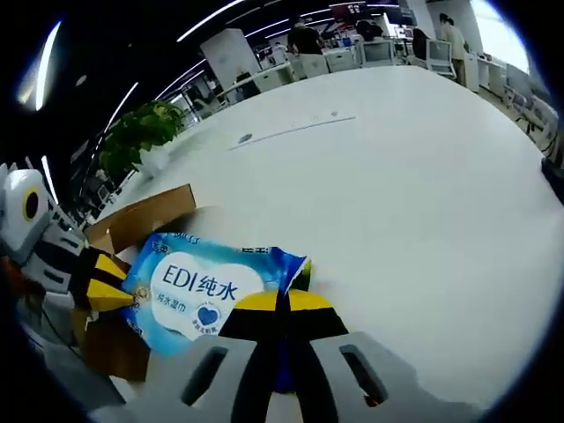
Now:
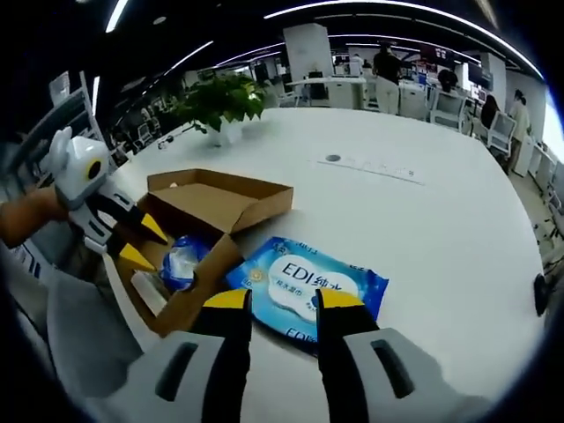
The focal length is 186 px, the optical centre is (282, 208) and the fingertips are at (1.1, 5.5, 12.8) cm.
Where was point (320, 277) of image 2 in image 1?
[205, 277]
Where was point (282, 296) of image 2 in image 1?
[166, 316]
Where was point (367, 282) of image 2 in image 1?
[277, 267]
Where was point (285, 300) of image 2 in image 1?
[170, 321]
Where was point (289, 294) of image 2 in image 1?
[172, 312]
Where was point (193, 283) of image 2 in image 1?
[99, 316]
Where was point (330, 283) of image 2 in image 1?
[219, 283]
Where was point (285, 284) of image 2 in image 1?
[167, 297]
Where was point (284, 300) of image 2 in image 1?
[168, 322]
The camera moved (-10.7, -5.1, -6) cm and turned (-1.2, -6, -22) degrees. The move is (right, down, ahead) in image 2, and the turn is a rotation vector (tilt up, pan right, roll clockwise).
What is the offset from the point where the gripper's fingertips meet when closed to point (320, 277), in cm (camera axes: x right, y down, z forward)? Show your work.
Same point in image 1: (205, 277)
Lens distortion: too large to triangulate
Estimated depth ≈ 20.4 cm
Right of the camera ≈ 4.4 cm
Down from the camera ≈ 8.1 cm
Offset = (right, down, depth) - fingertips = (4.4, 8.1, 20.4) - (1.1, 5.5, 12.8) = (3.3, 2.6, 7.6) cm
Between the fingers? no
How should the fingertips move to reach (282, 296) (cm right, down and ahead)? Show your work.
Same point in image 1: (166, 316)
Lens distortion: too large to triangulate
Estimated depth ≈ 18.7 cm
Right of the camera ≈ -0.1 cm
Down from the camera ≈ 9.7 cm
Offset = (right, down, depth) - fingertips = (-0.1, 9.7, 18.7) - (1.1, 5.5, 12.8) = (-1.2, 4.2, 5.9) cm
Between the fingers? no
